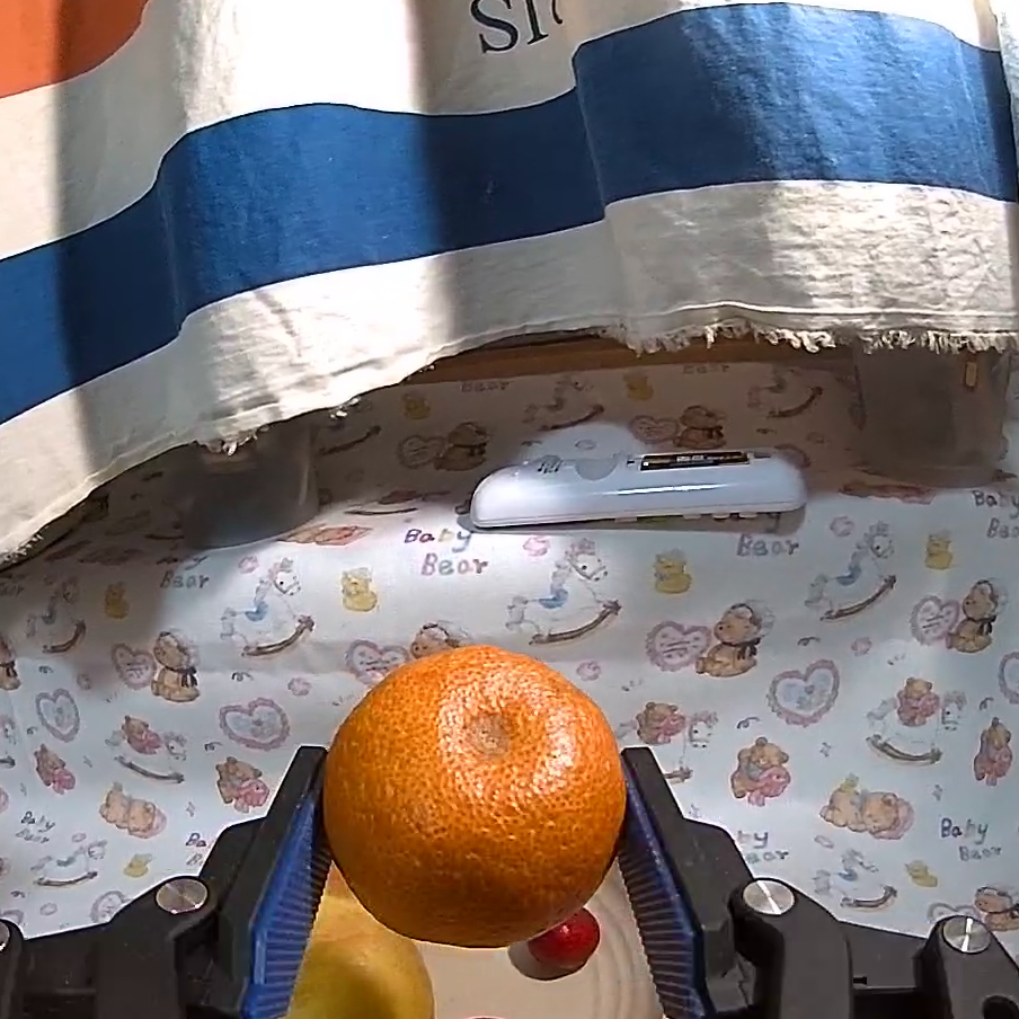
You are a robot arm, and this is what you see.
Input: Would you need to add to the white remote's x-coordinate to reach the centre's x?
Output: no
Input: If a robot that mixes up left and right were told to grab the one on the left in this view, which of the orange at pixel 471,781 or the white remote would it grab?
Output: the white remote
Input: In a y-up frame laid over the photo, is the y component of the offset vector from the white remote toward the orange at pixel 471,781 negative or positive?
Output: negative
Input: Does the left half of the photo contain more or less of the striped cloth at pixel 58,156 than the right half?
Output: more
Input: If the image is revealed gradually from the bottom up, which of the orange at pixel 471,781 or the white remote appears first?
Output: the orange
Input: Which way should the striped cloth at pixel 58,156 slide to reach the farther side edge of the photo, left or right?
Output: right
